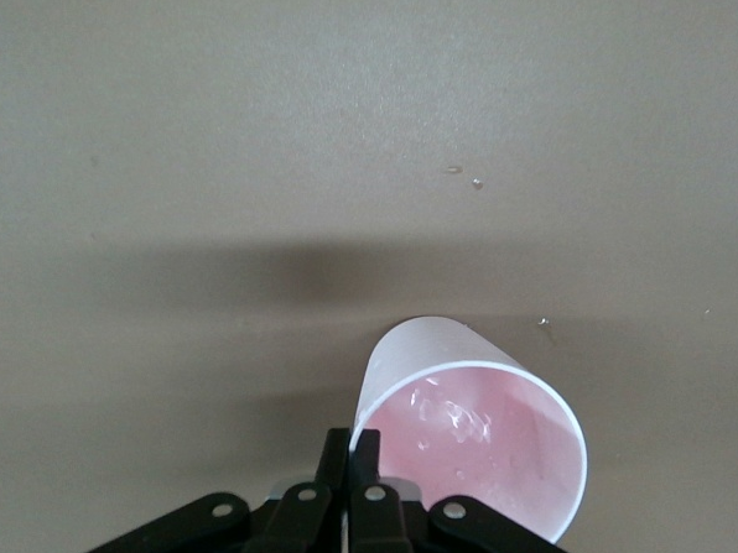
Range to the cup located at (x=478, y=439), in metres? 0.206 m
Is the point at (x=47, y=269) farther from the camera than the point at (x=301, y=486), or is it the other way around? the point at (x=47, y=269)
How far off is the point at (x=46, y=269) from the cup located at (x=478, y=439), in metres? 0.203 m
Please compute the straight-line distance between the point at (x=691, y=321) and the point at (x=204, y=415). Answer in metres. 0.238 m
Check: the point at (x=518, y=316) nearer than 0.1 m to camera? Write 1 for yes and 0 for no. 0
